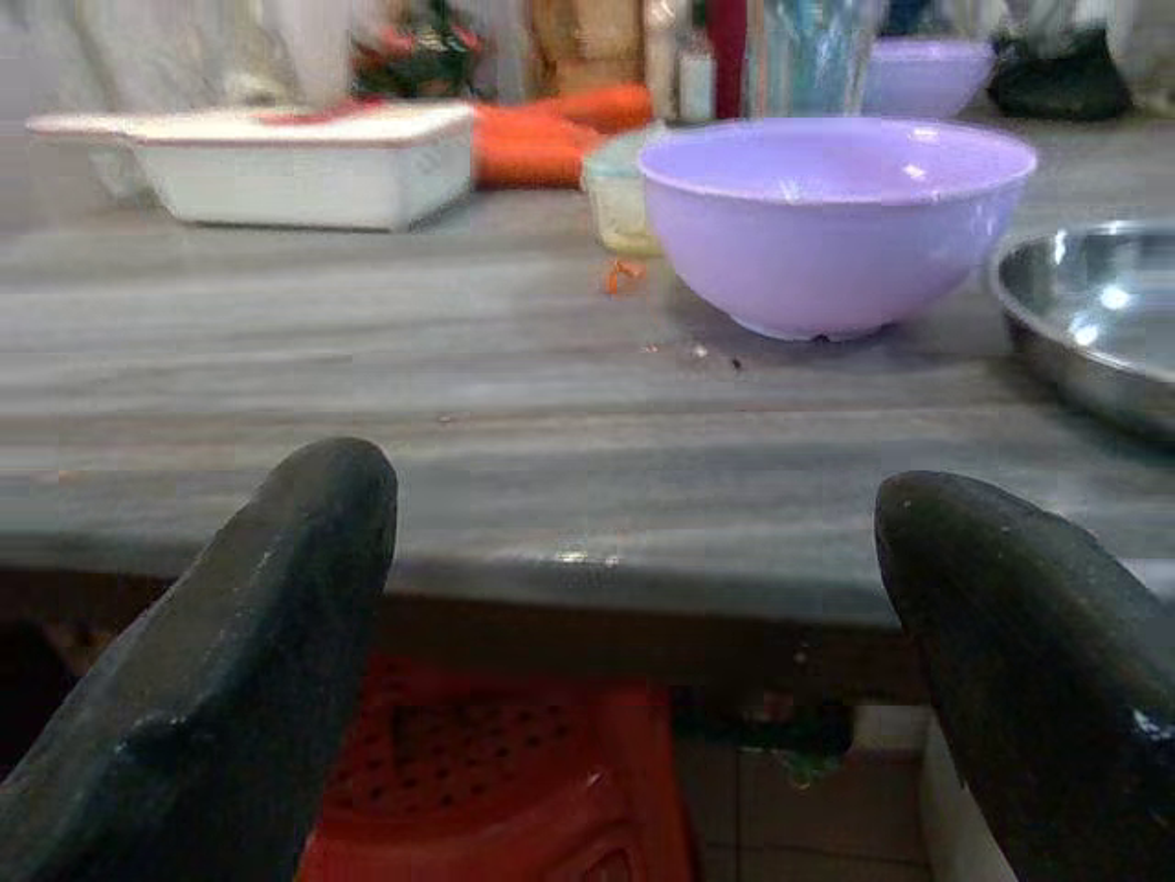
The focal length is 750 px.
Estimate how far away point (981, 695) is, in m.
0.08
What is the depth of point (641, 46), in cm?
67.3
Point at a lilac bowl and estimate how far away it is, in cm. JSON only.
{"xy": [834, 219], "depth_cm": 22.2}
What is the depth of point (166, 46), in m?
0.78
